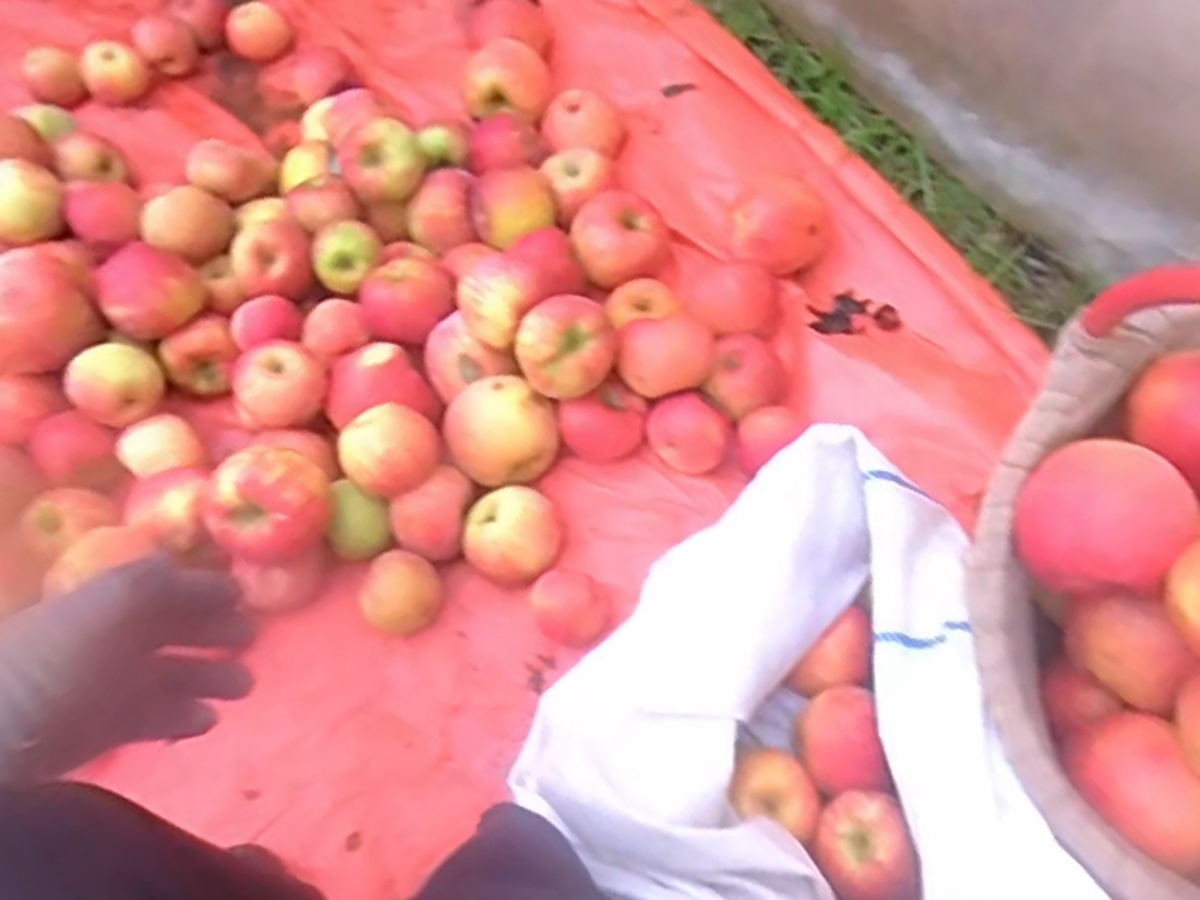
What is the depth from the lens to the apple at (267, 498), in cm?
69.2
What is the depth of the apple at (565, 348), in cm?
70.2
